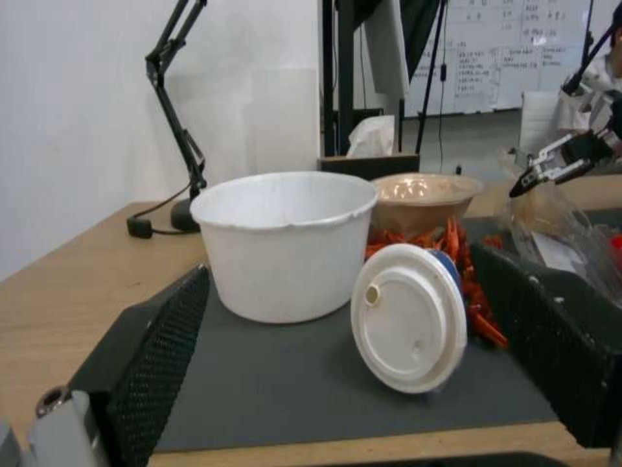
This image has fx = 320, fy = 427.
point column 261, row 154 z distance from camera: 76.2 cm
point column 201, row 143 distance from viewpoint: 79.1 cm
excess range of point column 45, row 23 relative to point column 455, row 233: 31.0 cm
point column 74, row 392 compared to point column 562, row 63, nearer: Point column 74, row 392
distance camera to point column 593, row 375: 6.9 cm
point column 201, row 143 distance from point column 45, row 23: 39.8 cm
